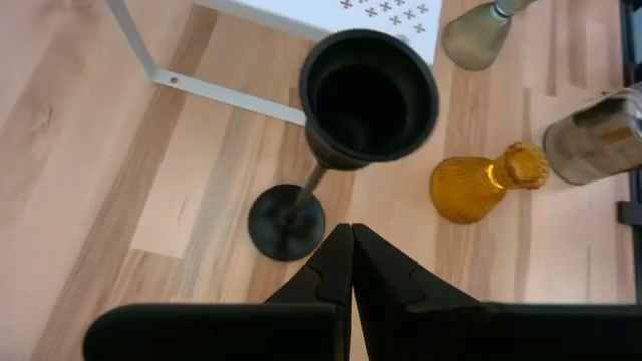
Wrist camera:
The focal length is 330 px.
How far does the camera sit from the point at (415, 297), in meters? Its depth is about 0.060 meters.
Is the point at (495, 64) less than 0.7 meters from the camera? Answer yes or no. yes
